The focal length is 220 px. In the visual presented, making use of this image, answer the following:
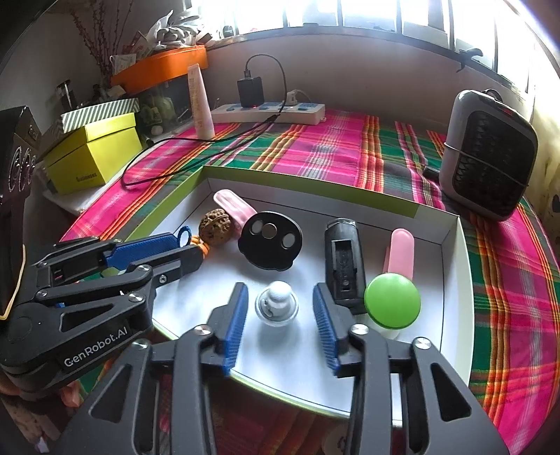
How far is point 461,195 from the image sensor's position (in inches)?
6.68

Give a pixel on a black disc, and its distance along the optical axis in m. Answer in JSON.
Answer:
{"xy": [269, 245], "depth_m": 0.150}

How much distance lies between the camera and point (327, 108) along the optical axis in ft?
1.439

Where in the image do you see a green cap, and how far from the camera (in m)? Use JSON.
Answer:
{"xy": [392, 302], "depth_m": 0.096}

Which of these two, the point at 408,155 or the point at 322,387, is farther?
the point at 408,155

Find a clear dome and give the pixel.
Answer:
[276, 302]

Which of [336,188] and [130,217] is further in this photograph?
[130,217]

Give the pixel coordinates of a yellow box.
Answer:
(91, 154)

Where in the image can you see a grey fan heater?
(488, 154)

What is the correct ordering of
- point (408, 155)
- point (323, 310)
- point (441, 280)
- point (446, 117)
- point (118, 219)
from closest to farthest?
1. point (323, 310)
2. point (441, 280)
3. point (118, 219)
4. point (408, 155)
5. point (446, 117)

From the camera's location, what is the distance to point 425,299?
12.2 centimetres

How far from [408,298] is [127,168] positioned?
458 millimetres

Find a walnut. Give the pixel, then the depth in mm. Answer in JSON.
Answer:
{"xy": [214, 227], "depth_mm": 160}

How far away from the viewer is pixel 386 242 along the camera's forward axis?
0.520 feet

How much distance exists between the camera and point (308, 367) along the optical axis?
4.16 inches

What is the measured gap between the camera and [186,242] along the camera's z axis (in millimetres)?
180

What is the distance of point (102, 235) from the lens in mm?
207

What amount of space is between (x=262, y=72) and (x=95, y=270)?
0.565 m

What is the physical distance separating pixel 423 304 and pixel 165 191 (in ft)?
0.978

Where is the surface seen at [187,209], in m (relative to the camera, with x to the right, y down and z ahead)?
(-0.089, -0.025, 0.200)

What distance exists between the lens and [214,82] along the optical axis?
491 millimetres

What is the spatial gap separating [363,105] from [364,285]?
1.566ft

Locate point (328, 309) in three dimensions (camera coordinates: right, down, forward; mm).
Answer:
(23, 34, 93)
